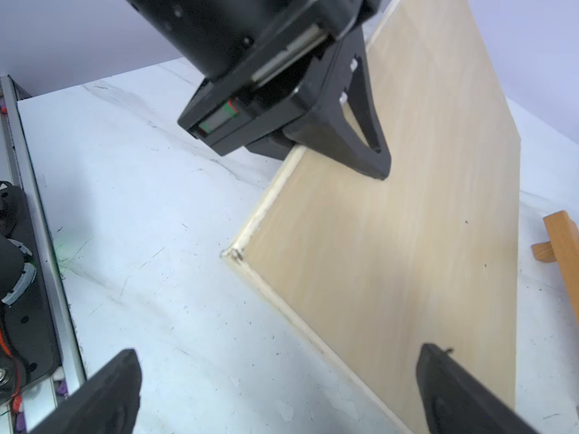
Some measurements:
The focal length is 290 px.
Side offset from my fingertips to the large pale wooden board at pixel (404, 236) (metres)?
0.075 m to the right.

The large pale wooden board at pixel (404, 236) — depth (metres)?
0.171 m.

